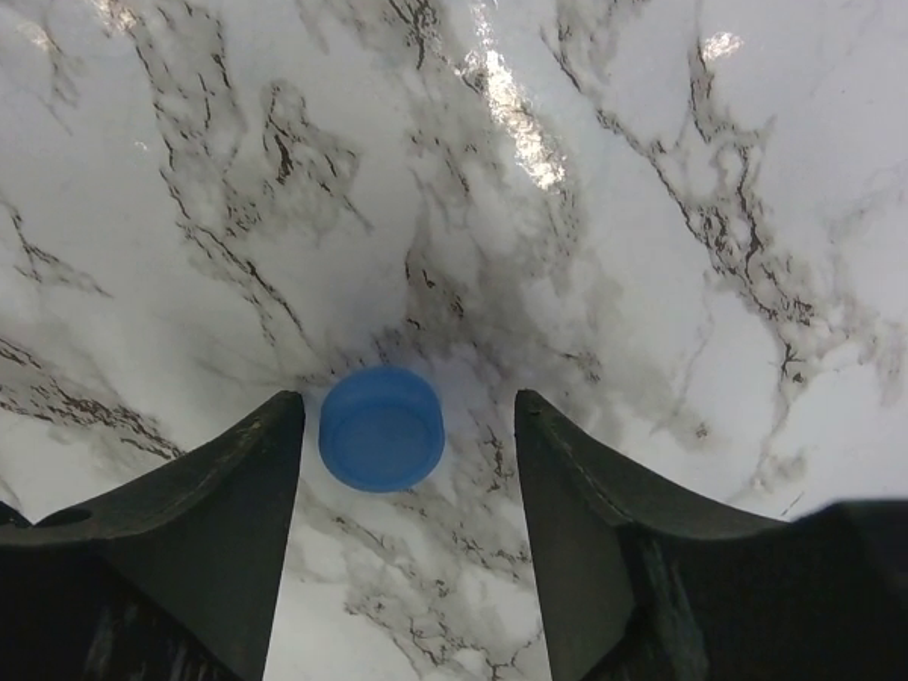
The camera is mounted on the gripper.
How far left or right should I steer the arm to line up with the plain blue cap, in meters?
left: 0.006
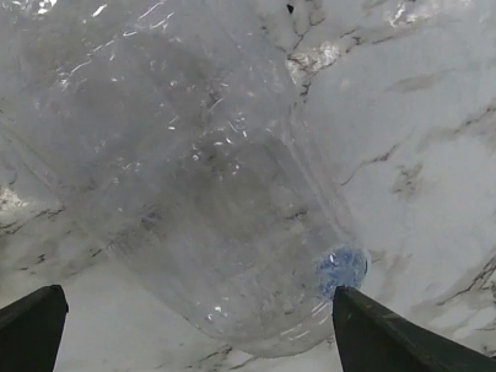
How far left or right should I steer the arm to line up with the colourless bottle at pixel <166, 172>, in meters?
left: 0.013
